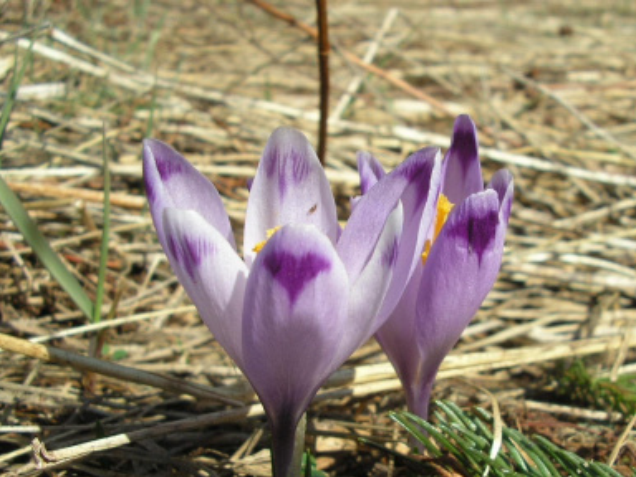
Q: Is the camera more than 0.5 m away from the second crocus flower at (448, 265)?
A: no
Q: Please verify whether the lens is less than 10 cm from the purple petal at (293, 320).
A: no
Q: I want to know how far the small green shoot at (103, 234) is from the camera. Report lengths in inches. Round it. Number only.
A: 11
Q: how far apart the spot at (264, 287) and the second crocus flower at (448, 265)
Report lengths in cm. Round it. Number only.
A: 4
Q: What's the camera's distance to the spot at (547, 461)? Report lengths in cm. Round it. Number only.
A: 23
